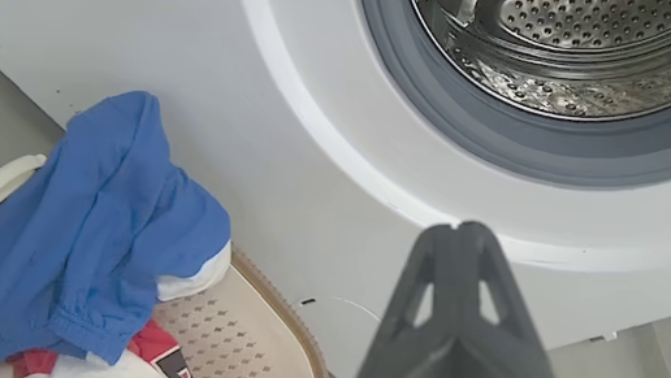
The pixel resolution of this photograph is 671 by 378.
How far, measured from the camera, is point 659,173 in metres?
0.477

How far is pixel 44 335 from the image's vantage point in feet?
1.612

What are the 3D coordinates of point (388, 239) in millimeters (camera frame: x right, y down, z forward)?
(48, 47, 582)

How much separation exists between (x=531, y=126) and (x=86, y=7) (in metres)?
0.358

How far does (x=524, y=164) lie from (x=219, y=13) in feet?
0.857

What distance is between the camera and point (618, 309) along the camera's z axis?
0.548 m

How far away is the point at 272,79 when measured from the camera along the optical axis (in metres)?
0.514

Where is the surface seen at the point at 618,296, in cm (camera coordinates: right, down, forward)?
(25.2, 9.8, 53.8)

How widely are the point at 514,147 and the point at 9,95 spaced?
0.448m

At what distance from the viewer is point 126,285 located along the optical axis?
0.495 m

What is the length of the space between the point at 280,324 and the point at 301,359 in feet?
0.118

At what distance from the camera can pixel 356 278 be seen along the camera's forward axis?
62.7 cm

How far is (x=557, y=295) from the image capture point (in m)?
0.561

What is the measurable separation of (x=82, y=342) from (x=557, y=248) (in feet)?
1.235

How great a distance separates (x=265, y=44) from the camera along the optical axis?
503mm

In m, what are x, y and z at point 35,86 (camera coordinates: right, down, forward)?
(-0.250, -0.086, 0.601)

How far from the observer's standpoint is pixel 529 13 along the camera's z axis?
82.2 centimetres
